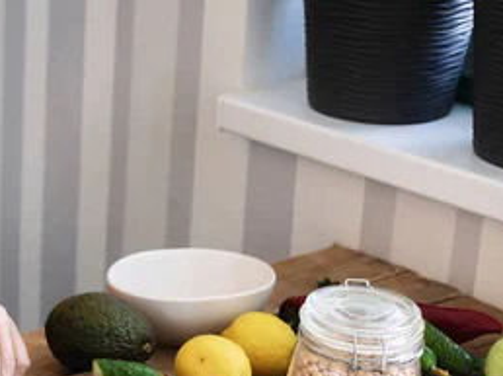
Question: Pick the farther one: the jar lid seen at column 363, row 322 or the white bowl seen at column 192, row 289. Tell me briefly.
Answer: The white bowl.

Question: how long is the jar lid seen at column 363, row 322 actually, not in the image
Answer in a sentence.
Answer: It measures roughly 10 centimetres.

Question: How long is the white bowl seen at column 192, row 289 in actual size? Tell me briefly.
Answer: Best guess, 16 centimetres.

